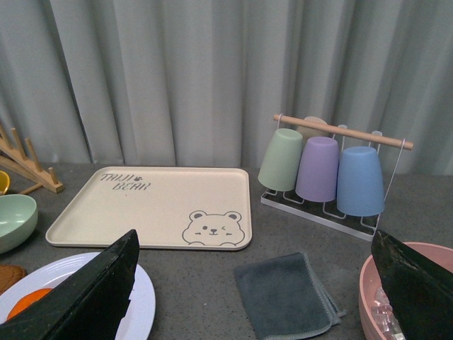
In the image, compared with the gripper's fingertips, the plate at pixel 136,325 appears lower.
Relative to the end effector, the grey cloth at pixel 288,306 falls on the right.
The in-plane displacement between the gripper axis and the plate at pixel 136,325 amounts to 121 mm left and 269 mm down.
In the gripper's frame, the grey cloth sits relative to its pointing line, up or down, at 284 mm down.
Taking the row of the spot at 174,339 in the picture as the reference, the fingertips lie above it.
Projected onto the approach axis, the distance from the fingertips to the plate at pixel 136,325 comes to 130 mm.
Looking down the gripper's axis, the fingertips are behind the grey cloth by 169 mm.
